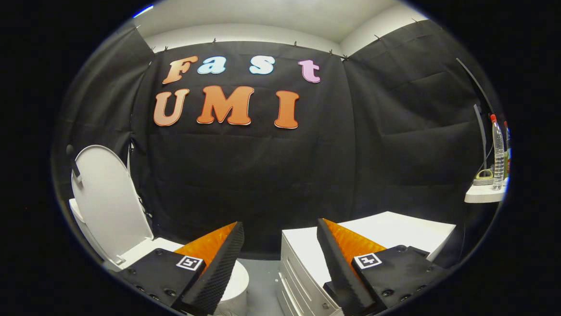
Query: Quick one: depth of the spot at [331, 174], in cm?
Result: 107.5 centimetres
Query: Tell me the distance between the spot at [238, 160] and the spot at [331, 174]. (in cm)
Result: 66.1 centimetres
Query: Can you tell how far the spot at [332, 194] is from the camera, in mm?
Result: 1075 millimetres
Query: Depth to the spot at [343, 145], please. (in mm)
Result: 1088 millimetres
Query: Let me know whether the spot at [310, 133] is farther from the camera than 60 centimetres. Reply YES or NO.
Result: YES
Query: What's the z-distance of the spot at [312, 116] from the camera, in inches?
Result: 41.5 inches
